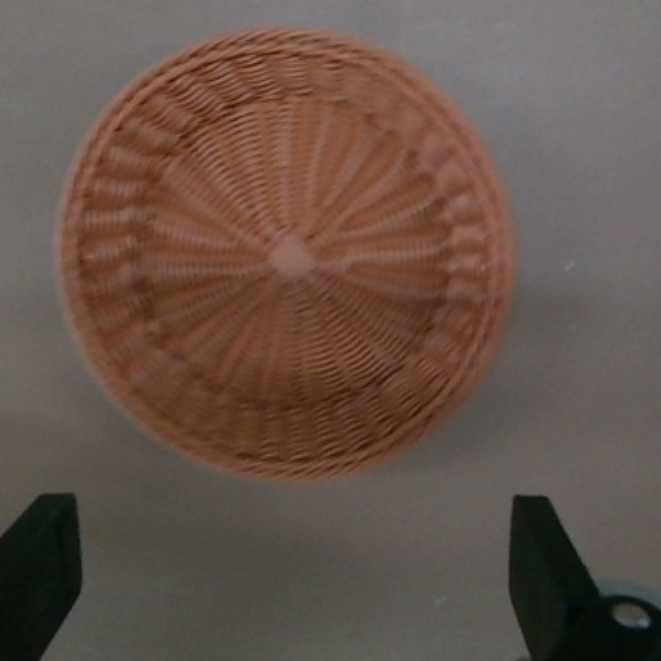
- Straight-line distance, gripper fingertips to the reddish-brown wicker basket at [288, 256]?
a: 72.0 centimeters
b: 145.2 centimeters
c: 35.7 centimeters
d: 292.8 centimeters
- c
